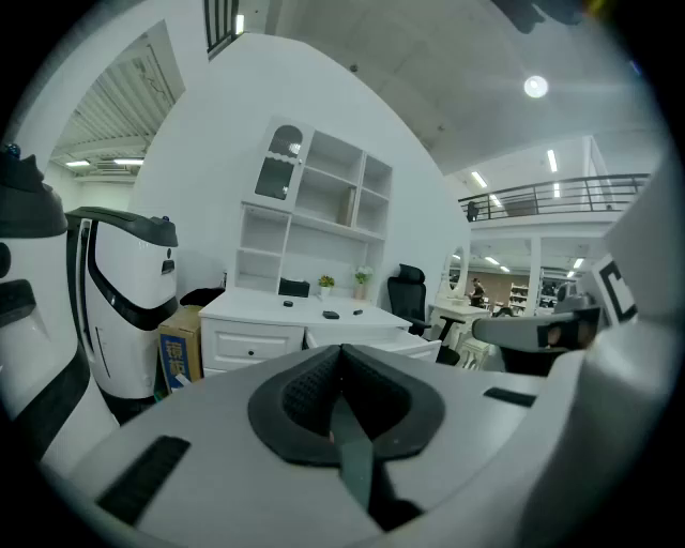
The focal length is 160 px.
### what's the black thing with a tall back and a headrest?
it's an office chair.

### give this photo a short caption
gripper view of a white workspace

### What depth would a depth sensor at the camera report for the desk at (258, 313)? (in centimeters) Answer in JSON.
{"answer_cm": 59.6}

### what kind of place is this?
a large indoor workspace with an upper level

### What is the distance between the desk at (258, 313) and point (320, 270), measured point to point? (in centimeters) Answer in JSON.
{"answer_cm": 68.7}

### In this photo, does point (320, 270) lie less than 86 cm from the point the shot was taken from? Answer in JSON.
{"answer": false}

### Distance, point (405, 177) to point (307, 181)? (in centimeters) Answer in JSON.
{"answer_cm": 106.3}

